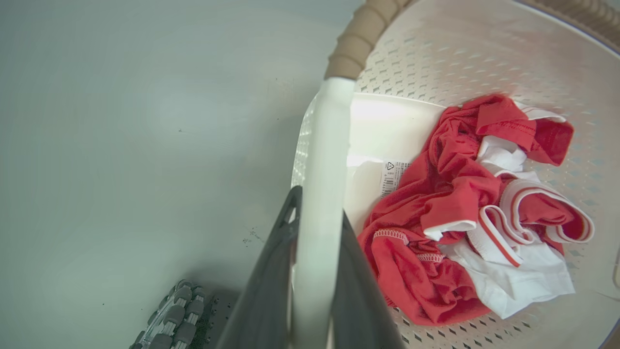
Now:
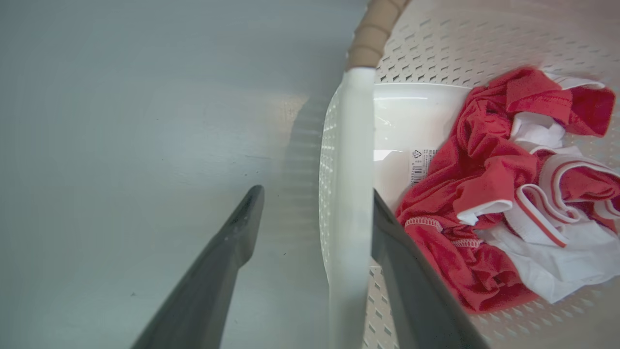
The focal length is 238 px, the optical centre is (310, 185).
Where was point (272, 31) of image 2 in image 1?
out of view
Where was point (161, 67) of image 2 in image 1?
out of view
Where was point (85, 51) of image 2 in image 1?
out of view
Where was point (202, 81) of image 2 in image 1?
out of view
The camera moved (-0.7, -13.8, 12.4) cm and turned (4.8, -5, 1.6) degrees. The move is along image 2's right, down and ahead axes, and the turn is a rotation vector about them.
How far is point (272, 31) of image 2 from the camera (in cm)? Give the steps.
Same point in image 1: out of view, so can't triangulate
Depth: about 20.1 cm
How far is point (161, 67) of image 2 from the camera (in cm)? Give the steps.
Same point in image 1: out of view, so can't triangulate
Depth: about 19.2 cm
